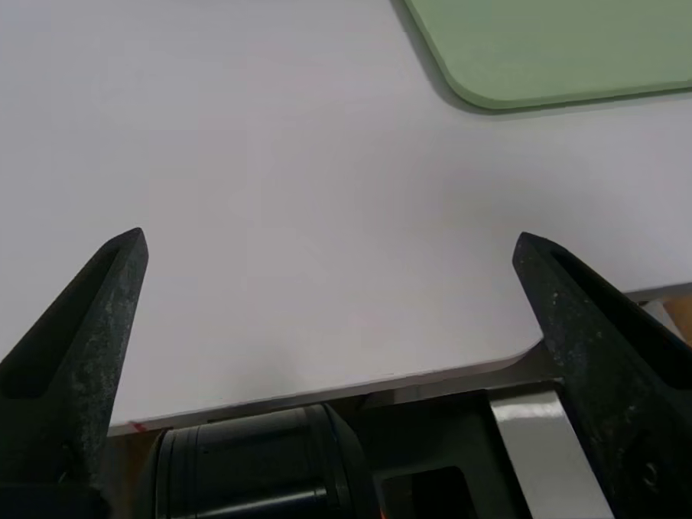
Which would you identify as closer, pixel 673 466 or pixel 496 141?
pixel 673 466

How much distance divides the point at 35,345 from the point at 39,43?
1.299ft

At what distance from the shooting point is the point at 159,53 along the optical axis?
371mm

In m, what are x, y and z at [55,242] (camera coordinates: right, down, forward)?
(-0.168, -0.010, 0.269)

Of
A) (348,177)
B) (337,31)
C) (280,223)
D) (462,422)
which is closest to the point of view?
(280,223)

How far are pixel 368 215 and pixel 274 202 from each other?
57 mm

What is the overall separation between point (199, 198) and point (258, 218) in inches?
1.57

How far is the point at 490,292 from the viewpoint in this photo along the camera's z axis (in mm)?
277

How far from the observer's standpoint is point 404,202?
307mm

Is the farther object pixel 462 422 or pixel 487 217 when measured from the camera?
pixel 462 422

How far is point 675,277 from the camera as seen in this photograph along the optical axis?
11.50 inches

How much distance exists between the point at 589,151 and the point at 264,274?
0.232 metres

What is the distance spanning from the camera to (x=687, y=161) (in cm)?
34.5

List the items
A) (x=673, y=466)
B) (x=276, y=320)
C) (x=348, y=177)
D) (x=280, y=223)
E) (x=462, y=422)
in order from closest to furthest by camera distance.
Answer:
1. (x=673, y=466)
2. (x=276, y=320)
3. (x=280, y=223)
4. (x=348, y=177)
5. (x=462, y=422)

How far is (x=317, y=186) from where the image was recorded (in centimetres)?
30.8

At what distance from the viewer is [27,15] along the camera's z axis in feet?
1.272

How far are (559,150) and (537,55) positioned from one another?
0.329 ft

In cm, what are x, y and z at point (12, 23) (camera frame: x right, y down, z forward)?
(-27.7, -19.7, 38.1)

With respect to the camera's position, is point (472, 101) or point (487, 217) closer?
point (487, 217)

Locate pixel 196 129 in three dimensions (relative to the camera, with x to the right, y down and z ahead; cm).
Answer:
(-10.2, -8.9, 32.8)

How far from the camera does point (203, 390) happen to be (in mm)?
233

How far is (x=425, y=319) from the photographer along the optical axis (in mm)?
264

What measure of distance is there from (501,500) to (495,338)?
0.123m
